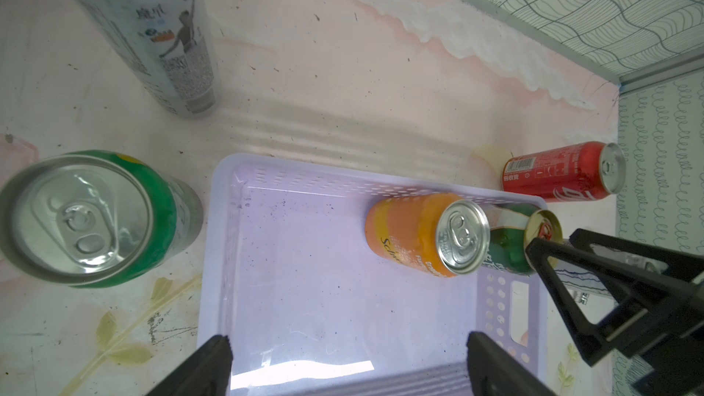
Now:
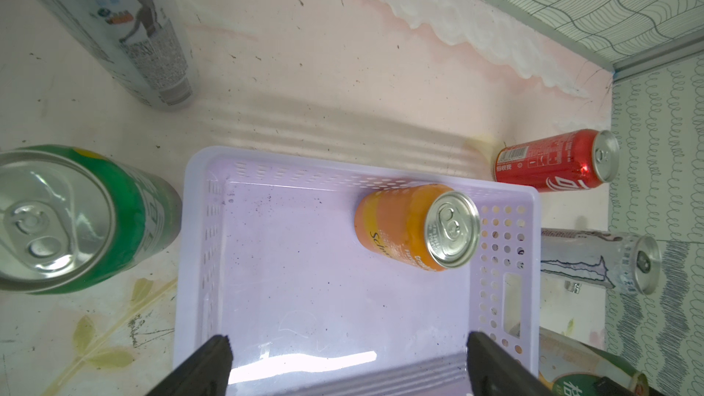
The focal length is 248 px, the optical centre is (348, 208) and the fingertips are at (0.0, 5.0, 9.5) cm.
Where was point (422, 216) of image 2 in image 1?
[433, 224]
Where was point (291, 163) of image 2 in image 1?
[308, 170]
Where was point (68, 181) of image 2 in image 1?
[111, 184]
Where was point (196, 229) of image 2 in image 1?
[220, 231]
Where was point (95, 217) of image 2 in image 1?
[134, 218]
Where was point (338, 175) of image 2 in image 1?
[352, 183]
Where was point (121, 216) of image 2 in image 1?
[157, 216]
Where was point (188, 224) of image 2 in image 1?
[213, 226]
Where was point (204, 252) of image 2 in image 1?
[226, 254]
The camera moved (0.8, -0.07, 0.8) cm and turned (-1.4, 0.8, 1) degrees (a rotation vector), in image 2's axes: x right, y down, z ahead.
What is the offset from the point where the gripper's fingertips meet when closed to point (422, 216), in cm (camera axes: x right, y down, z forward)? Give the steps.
In image 1: (433, 224)
Lens distortion: small
Corrected for the turn = (433, 224) rotated by (1.4, -0.8, -1) degrees = (429, 216)
Parallax in x = 429 − 422 = 7 px, too small to triangulate
Estimated depth ≈ 17.6 cm
Right of the camera = (x − centre x) × depth ÷ focal length = (422 − 348) × 17.6 ÷ 248 = 5.3 cm
Down from the camera = (y − centre y) × depth ÷ focal length = (216 − 208) × 17.6 ÷ 248 = 0.6 cm
From the fingertips = (right, down, depth) − fingertips = (5.3, 0.6, 17.6) − (0.0, 5.0, 9.5) = (5.3, -4.4, 8.1) cm
Between the fingers? no
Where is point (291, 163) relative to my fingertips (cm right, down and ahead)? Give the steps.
In image 1: (308, 170)
Lens distortion: small
Corrected for the turn = (308, 170) rotated by (1.4, -0.8, -1) degrees = (304, 164)
Parallax in x = 304 − 291 = 13 px
Pixels from centre = 304 − 348 = -44 px
Depth = (focal length × move right − pixels from centre × move ahead) ÷ parallax = (248 × 0.8 − (-44) × 0.8) ÷ 13 = (198.4 − (-35.2)) ÷ 13 = 233.6 ÷ 13 = 18.0 cm
Right of the camera ≈ -4.1 cm
Down from the camera ≈ -3.0 cm
From the fingertips = (right, down, depth) − fingertips = (-4.1, -3.0, 18.0) − (0.0, 5.0, 9.5) = (-4.1, -8.0, 8.5) cm
Between the fingers? no
